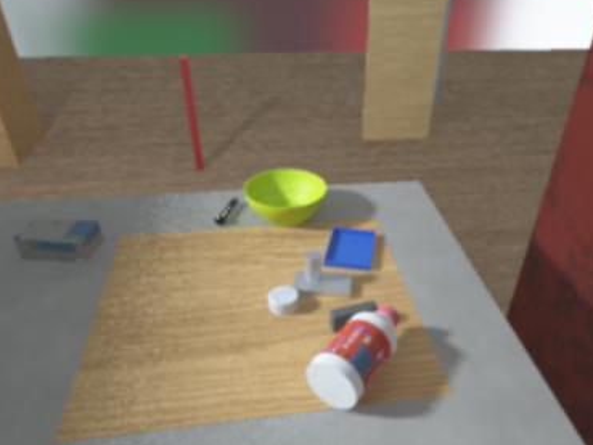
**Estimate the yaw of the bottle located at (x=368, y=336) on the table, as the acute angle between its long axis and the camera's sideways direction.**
54°

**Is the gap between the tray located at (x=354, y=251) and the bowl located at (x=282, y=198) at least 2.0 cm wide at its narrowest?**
yes

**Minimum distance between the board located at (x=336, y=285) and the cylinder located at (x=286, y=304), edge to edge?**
0.7 cm

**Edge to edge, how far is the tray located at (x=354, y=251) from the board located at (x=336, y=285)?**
2.3 cm

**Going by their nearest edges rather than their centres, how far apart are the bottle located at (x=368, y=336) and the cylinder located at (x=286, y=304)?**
8.9 cm

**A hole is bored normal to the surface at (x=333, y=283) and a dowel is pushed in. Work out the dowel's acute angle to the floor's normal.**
2°

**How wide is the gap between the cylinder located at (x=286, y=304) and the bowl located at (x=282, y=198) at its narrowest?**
15.2 cm

